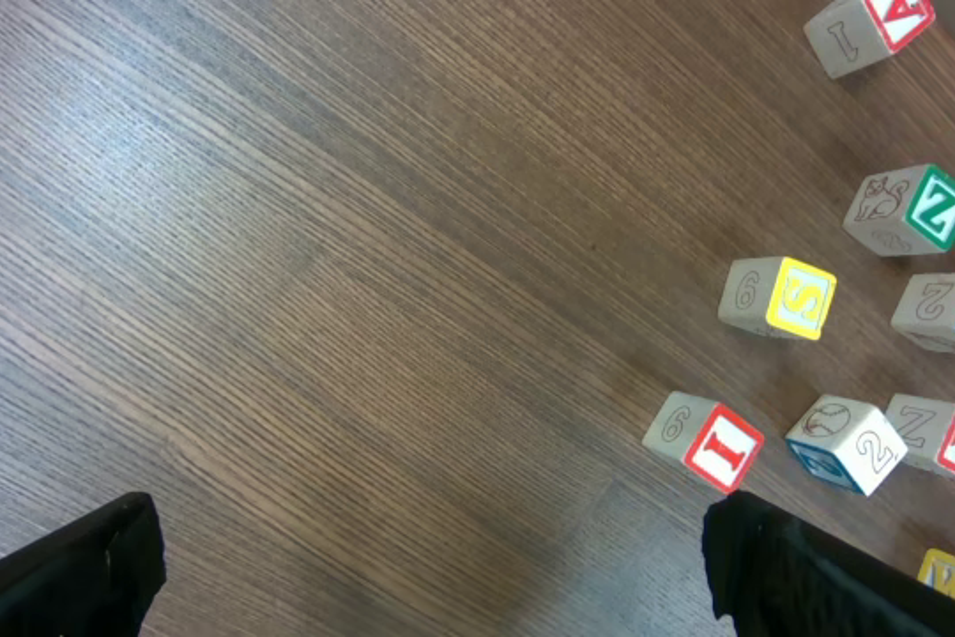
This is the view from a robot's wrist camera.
How far from the tips of my gripper is the yellow-faced cube located at column 779, row 294, in mm? Leave out the unit.
Answer:
207
Is the pale cube located at column 849, row 448 on the left or right of the gripper as seen in the photo?
Answer:
right
how far forward must the claw go to be level with the pale cube located at column 849, row 448
In mm, please. Leave out the unit.
Answer:
132
